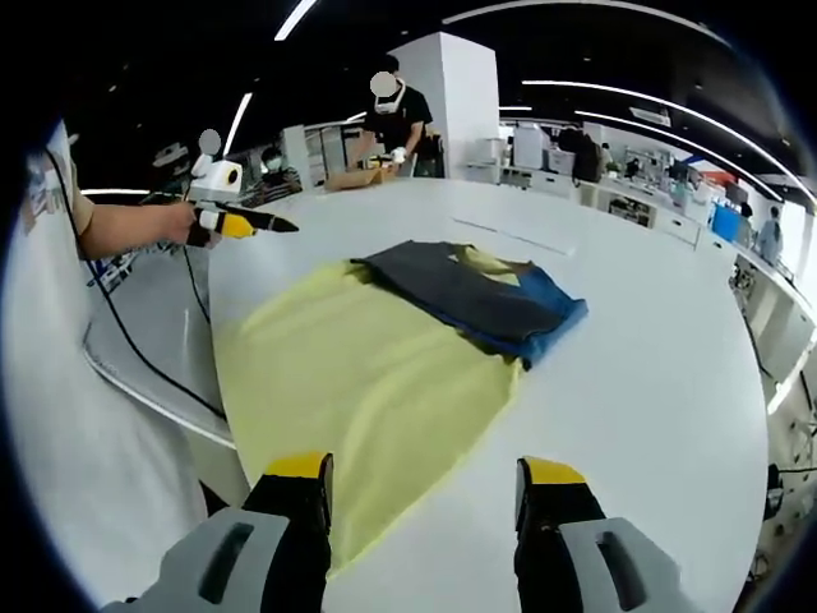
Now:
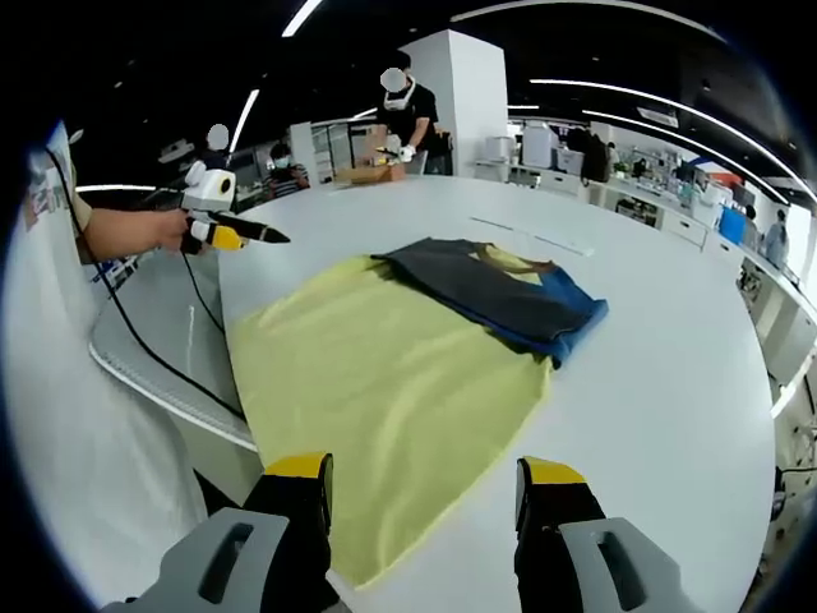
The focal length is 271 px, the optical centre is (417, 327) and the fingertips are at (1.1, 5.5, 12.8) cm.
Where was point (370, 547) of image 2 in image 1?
[336, 542]
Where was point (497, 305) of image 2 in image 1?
[470, 307]
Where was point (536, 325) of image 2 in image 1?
[509, 326]
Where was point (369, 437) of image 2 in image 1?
[344, 437]
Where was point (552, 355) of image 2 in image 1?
[522, 356]
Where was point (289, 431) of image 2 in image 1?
[267, 431]
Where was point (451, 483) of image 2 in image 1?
[415, 482]
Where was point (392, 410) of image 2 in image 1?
[366, 411]
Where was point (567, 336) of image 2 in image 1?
[540, 337]
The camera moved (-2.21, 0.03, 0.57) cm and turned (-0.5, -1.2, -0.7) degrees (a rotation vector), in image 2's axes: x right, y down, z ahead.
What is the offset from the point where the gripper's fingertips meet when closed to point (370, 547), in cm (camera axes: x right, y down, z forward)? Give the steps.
Same point in image 1: (336, 542)
Lens distortion: too large to triangulate
Depth by eye ≈ 12.3 cm
Right of the camera ≈ -2.9 cm
Down from the camera ≈ 13.4 cm
Offset = (right, down, depth) - fingertips = (-2.9, 13.4, 12.3) - (1.1, 5.5, 12.8) = (-4.0, 7.9, -0.5) cm
Between the fingers? no
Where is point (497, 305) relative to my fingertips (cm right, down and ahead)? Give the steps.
Same point in image 1: (470, 307)
Lens distortion: small
With the camera's turn undone = (470, 307) rotated by (0.5, 1.2, 0.7) degrees = (476, 305)
Shift in x = 476 - 497 = -21 px
Pixels from centre = 476 - 417 = 59 px
Depth = (focal length * move right - pixels from centre * move ahead) / shift = (271 * (-2.21) - 59 * 0.57) / (-21) = (-598.91 - 33.63) / (-21) = -632.54 / (-21) = 30.1 cm
Right of the camera ≈ 9.1 cm
Down from the camera ≈ -2.5 cm
Offset = (right, down, depth) - fingertips = (9.1, -2.5, 30.1) - (1.1, 5.5, 12.8) = (8.0, -8.0, 17.3) cm
Between the fingers? no
